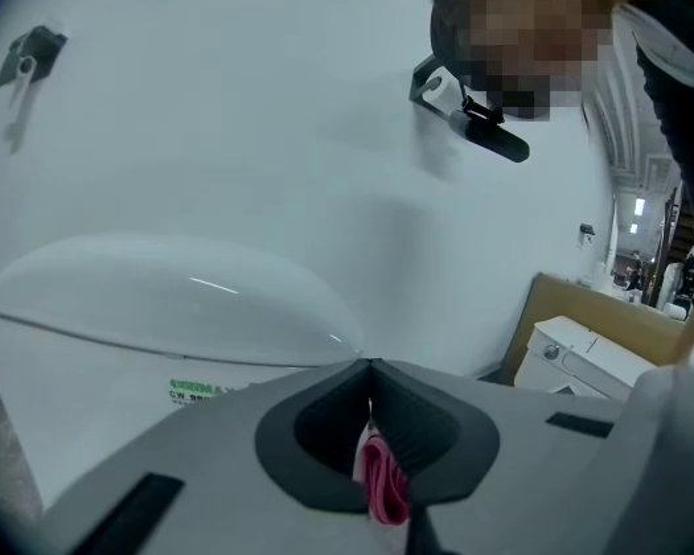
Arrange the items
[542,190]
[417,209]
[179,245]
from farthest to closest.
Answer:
1. [542,190]
2. [417,209]
3. [179,245]

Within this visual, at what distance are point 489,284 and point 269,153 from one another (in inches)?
29.91

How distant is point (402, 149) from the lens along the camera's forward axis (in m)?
0.385

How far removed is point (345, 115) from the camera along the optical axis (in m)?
0.329

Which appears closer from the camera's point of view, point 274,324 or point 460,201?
point 274,324

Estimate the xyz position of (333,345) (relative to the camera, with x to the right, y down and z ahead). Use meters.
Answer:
(-0.033, 0.162, 0.469)

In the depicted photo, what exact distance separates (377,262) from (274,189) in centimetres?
26.2

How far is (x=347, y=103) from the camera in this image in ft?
1.055

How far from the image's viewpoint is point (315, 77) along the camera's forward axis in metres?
0.287

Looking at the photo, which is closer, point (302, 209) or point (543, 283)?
point (302, 209)

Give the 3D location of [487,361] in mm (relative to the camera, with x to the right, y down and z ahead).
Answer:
(639, 405, 773)

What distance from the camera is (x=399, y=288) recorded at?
48.8 cm

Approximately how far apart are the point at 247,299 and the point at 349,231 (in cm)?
24.5

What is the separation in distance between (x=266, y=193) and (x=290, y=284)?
18.2cm

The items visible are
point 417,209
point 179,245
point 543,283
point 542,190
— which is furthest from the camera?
point 543,283

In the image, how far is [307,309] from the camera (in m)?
0.429

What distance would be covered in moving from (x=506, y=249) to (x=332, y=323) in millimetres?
664

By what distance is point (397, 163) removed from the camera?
15.39 inches

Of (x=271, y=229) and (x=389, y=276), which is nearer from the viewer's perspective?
(x=271, y=229)

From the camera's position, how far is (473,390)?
0.064 metres

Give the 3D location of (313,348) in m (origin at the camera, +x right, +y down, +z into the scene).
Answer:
(-0.077, 0.163, 0.452)

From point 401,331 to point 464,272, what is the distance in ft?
0.869

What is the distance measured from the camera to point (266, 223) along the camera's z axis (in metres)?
0.354
